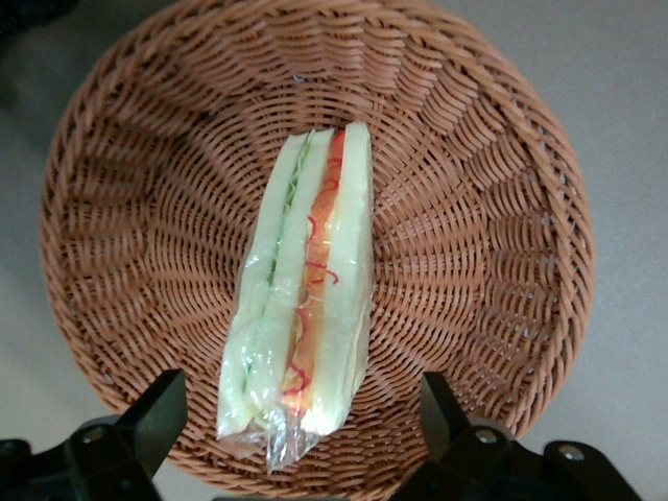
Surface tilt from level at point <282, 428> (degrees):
13
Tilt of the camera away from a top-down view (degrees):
16
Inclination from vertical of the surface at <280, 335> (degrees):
47
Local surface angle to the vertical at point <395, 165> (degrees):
85
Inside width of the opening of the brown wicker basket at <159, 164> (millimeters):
275
